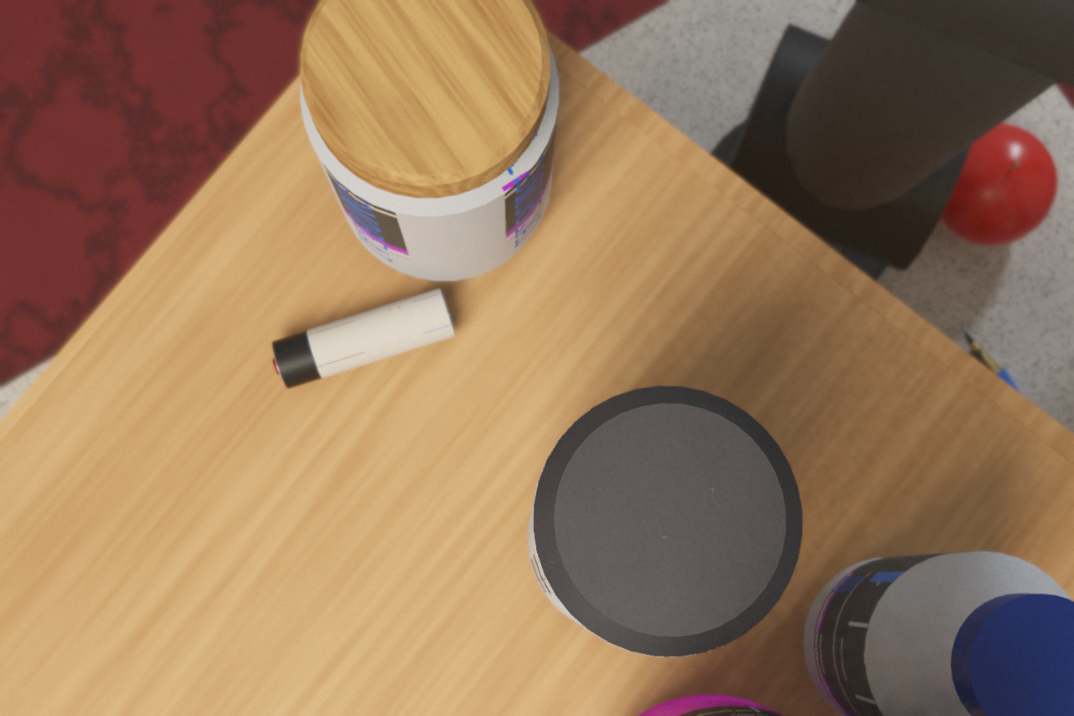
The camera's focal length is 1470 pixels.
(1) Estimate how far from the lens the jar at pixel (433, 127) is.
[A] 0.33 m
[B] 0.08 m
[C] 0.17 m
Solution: A
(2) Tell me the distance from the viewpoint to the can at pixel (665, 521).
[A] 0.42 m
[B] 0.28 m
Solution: B
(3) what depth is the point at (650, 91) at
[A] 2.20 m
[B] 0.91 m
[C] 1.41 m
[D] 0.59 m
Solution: B
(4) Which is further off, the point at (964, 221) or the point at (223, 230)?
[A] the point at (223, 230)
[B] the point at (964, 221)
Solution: B
